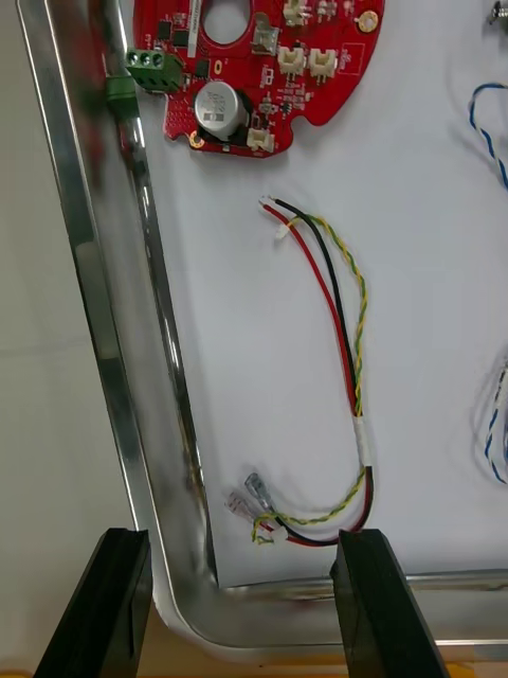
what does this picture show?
it's a view down onto a metal tray with a red circuit board and some loose wiring in it, with dark gripper fingers at the bottom.
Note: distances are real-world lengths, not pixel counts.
How far from point column 198, row 314 is point column 286, row 218? Roughly is fine. Don't use digits.
five centimetres
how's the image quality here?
it's a bit soft and grainy, but lit well enough to make things out.
Depth to point column 264, row 485, please. Roughly is fine. Don't use digits.
twenty centimetres
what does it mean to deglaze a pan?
adding liquid to loosen the browned bits
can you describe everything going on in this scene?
a shiny metal tray lined with something white holds a red circuit board at the top and a bundle of red, black and twisted yellow-green wires in the middle. some blue and white wires and a bit of a screw show at the right edge. two dark gripper fingers reach in from the bottom.
In three-dimensional space, how far apart are the round red circuit board located at column 318, row 86 and the point located at column 43, row 425? Roughly is fine. Don't use digits.
nineteen centimetres
